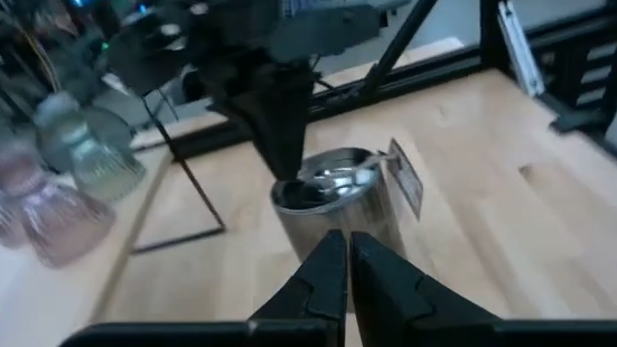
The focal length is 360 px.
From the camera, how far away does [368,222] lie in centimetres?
22.3

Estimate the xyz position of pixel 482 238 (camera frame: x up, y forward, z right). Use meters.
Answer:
(-0.067, 0.370, 0.179)

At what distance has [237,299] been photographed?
0.403 meters

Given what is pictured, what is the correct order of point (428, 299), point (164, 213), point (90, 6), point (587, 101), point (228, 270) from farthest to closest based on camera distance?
point (90, 6) → point (587, 101) → point (164, 213) → point (228, 270) → point (428, 299)

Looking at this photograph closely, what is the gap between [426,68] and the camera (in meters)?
0.663

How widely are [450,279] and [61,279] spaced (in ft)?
1.113

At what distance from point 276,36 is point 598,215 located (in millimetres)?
364

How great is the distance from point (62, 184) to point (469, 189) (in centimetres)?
41.8

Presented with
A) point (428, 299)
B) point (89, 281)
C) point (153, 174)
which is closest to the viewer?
point (428, 299)

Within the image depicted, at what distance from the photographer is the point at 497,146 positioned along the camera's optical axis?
47.1 centimetres

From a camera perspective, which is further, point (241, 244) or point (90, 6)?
point (90, 6)

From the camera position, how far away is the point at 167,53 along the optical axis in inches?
7.54

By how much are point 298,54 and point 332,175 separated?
0.091 metres

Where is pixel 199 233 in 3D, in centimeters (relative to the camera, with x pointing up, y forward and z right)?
(-8.5, 51.1, -15.3)

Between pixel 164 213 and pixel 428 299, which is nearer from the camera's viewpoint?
pixel 428 299

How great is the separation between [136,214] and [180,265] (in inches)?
6.63

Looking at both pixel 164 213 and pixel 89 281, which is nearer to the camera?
pixel 89 281

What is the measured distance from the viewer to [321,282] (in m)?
0.072

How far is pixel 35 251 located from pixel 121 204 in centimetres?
7.6

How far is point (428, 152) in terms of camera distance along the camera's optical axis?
502 mm

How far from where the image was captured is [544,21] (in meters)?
0.659

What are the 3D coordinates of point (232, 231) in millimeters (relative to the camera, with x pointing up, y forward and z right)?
(-79, 496, -104)

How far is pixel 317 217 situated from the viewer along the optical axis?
0.702 ft
